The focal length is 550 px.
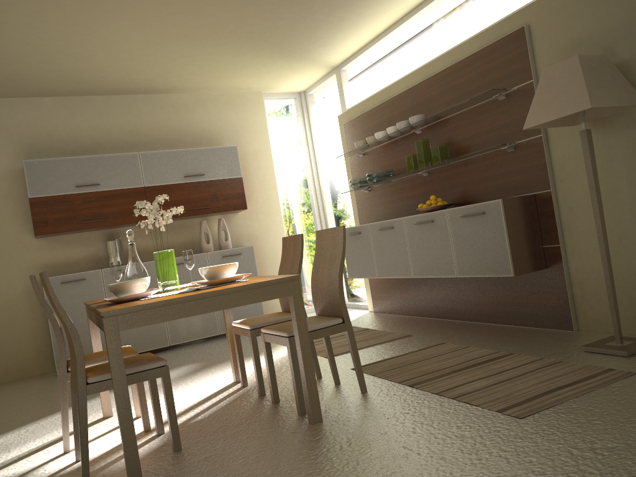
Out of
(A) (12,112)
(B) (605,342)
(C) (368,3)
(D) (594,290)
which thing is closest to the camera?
(B) (605,342)

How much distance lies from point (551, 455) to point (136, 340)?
15.9 feet

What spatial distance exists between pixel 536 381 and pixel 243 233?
458 cm

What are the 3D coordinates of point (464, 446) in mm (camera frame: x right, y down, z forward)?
(616, 874, 2311)

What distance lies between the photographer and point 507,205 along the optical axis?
4.01 m

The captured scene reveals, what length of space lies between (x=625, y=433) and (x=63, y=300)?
523 centimetres

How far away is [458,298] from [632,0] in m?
2.73

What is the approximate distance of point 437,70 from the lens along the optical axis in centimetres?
496

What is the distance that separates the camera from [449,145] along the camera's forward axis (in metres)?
4.90

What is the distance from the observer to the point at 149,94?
6589 millimetres

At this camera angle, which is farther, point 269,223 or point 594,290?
point 269,223

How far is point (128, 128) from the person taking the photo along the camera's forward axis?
21.2 feet

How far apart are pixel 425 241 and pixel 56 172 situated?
3.87 m

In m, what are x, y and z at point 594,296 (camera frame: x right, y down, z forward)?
(1.93, 0.41, 3.85)

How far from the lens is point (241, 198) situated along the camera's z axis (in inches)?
262

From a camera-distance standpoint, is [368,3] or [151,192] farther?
[151,192]

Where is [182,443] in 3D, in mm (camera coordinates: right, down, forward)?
(-721, 1092, 2939)

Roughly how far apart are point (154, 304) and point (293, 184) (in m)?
5.00

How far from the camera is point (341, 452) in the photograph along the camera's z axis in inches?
97.0

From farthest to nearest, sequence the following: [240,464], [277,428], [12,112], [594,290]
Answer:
[12,112] > [594,290] > [277,428] > [240,464]

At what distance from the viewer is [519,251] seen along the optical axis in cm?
403

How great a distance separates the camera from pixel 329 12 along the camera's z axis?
16.5ft

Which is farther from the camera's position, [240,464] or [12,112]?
[12,112]
